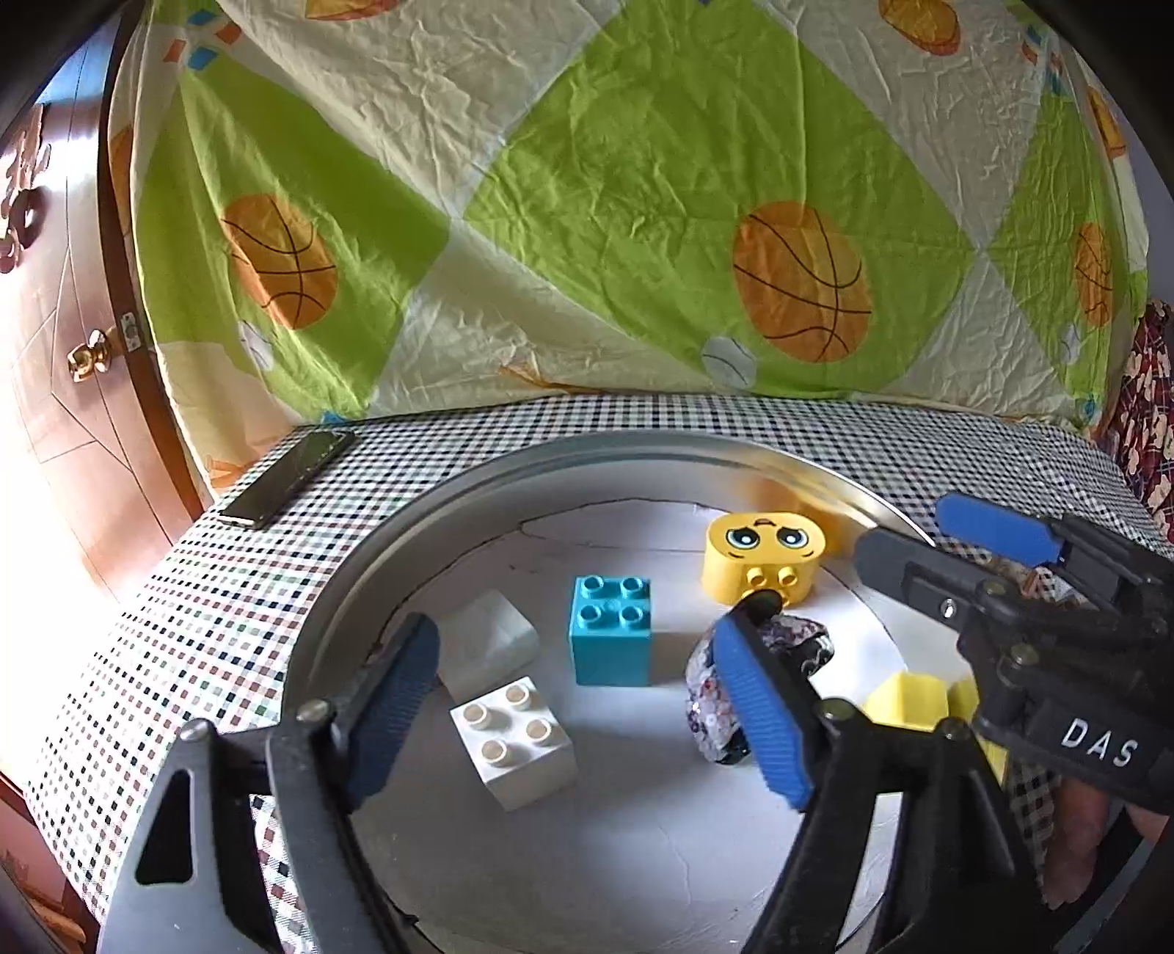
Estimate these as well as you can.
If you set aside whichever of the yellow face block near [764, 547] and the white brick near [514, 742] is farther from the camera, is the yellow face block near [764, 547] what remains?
No
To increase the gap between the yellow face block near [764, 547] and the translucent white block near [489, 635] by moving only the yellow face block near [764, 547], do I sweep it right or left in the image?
Right
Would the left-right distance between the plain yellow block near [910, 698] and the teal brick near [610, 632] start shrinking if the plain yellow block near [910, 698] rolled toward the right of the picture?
No
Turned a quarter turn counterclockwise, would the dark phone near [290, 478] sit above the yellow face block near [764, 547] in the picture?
No
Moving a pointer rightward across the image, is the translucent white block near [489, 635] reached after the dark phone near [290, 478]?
Yes
